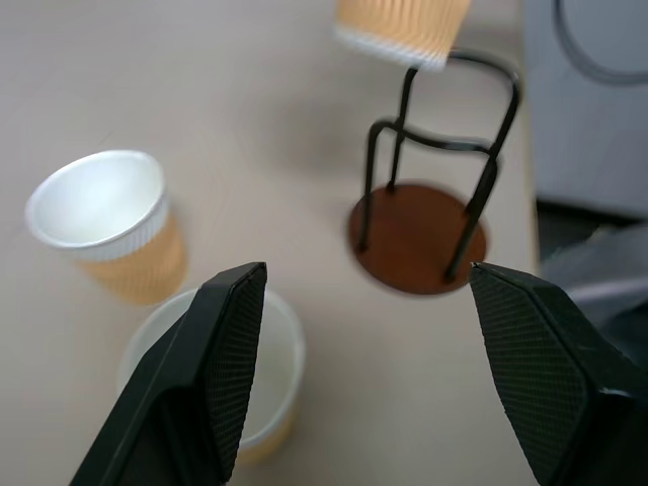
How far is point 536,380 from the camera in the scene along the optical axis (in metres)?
0.072

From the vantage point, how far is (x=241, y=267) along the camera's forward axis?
0.317ft

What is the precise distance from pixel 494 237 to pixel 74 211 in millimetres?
306

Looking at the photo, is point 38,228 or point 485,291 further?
point 38,228

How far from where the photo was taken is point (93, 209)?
252 millimetres

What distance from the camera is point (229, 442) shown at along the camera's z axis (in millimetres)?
73

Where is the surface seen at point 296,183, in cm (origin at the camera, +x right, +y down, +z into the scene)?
(-2.4, -5.4, 34.3)

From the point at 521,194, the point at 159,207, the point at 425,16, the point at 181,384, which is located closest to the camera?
the point at 181,384

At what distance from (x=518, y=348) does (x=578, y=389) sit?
0.018 meters

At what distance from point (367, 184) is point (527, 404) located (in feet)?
0.724

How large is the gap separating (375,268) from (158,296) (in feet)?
0.504

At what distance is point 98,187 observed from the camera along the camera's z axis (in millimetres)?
250

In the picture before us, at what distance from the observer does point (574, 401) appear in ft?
0.202

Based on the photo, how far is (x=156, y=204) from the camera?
0.235m

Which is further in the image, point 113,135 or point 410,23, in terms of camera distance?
point 113,135

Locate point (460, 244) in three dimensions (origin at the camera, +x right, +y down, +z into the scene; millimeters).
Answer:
(89, -1, 262)

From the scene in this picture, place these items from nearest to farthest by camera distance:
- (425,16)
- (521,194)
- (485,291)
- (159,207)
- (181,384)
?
(181,384) < (485,291) < (425,16) < (159,207) < (521,194)

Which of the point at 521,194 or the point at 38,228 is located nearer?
the point at 38,228

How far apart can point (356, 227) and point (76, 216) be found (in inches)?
7.56

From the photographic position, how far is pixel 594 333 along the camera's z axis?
66 millimetres

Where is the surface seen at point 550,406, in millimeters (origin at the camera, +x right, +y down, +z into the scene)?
(39, 28, 68)

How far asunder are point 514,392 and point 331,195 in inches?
10.46

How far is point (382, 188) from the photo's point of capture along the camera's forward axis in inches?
13.13
